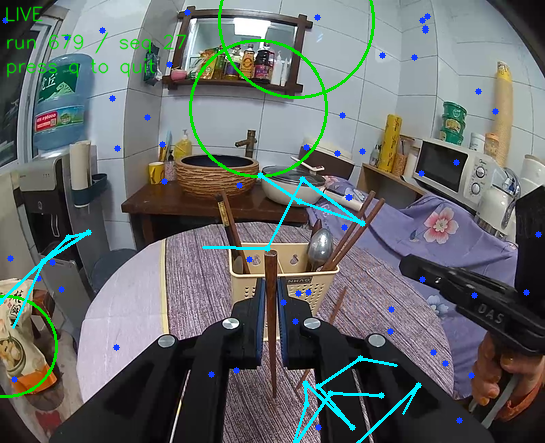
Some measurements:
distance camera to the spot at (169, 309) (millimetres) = 338
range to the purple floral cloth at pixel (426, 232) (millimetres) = 683
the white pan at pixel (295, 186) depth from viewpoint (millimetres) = 794
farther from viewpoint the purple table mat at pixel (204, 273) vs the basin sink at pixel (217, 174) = basin sink
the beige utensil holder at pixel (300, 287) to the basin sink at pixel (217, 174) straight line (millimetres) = 613
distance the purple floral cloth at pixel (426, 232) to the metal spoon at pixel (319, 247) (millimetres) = 684
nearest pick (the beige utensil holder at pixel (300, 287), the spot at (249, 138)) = beige utensil holder at pixel (300, 287)
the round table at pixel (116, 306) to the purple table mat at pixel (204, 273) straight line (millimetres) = 216
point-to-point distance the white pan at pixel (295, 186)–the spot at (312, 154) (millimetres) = 292
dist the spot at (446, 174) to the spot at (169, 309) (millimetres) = 1144
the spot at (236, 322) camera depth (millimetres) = 79
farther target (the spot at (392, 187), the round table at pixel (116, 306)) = spot at (392, 187)
